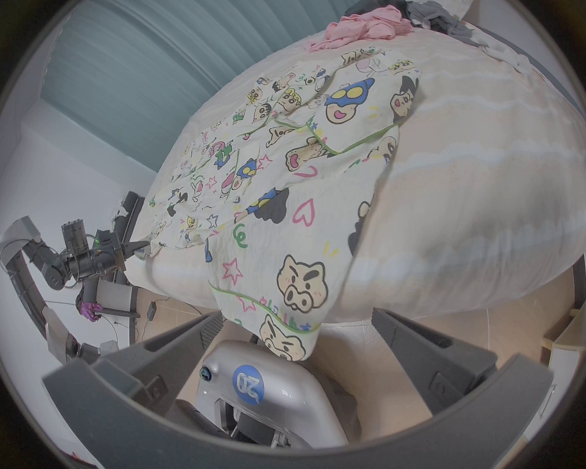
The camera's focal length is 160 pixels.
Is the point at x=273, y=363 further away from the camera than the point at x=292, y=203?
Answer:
Yes.
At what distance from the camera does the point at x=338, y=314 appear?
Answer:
The point at x=338, y=314 sits about 0.112 metres away.
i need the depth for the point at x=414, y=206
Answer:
That's 0.091 metres.
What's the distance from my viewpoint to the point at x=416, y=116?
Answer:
Depth: 0.107 metres.
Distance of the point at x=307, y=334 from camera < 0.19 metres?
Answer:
Yes.
